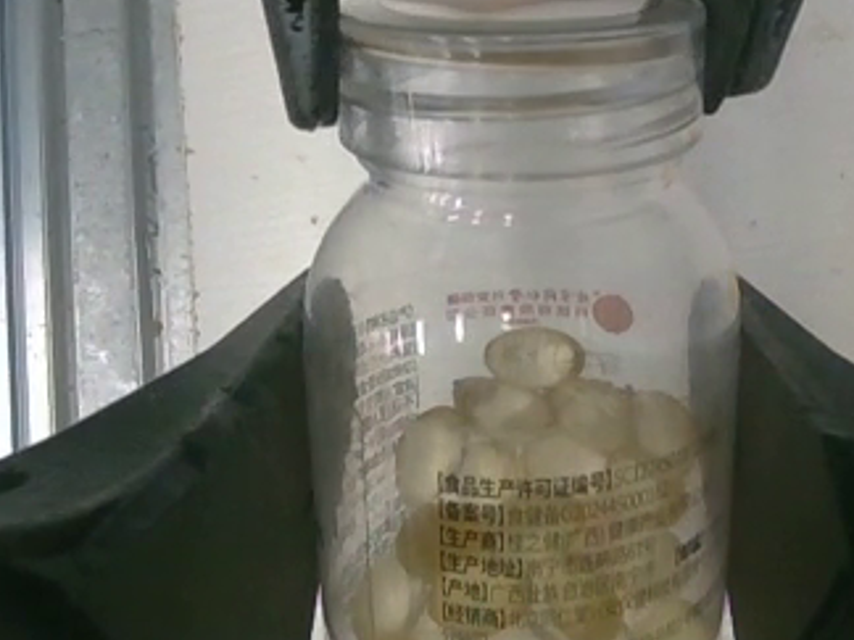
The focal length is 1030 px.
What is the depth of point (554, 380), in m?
0.098
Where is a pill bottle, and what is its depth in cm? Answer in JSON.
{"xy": [517, 325], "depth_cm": 9.9}
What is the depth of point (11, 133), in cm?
33.2
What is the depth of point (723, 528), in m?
0.117
